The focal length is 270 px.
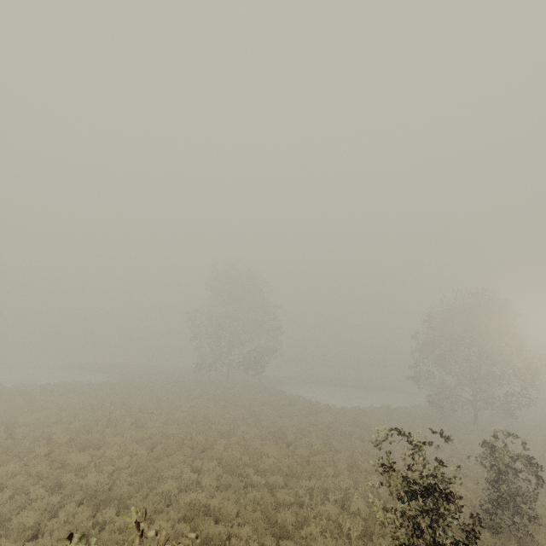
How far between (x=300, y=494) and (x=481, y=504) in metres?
6.86

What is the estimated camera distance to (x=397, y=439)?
67.2 feet

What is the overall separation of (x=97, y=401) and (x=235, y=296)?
69.2ft

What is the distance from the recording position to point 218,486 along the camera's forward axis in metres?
11.3

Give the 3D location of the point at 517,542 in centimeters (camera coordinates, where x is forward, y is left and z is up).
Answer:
(979, -876, -965)

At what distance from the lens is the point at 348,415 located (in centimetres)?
2805

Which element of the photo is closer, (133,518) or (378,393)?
(133,518)

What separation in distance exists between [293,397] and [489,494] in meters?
24.4

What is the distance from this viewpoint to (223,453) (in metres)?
13.3

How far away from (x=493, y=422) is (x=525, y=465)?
102 feet

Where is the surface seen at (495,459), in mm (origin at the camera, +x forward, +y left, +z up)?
(10125, -8242, -6913)

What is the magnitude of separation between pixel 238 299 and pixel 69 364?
29257 mm

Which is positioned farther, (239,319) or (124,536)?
(239,319)

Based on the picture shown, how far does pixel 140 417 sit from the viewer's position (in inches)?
677

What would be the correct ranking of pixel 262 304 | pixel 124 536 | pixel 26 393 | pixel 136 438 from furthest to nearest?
pixel 262 304 → pixel 26 393 → pixel 136 438 → pixel 124 536

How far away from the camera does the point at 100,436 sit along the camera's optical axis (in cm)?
1375

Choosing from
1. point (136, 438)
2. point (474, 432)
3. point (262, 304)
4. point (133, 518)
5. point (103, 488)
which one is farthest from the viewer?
point (262, 304)

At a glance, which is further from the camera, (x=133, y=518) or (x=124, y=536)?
(x=124, y=536)

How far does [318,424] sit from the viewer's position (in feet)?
71.5

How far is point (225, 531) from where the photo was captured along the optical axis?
8078 millimetres
